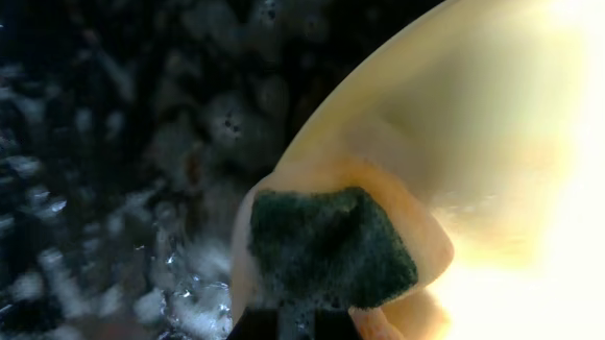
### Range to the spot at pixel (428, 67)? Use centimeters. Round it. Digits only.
9

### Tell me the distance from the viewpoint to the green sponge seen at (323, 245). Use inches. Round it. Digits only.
3

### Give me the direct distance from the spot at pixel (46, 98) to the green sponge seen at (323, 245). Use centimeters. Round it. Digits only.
9

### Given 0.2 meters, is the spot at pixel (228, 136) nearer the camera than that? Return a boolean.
true

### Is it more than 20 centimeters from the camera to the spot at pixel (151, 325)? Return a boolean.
false

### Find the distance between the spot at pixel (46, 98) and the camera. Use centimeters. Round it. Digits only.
9

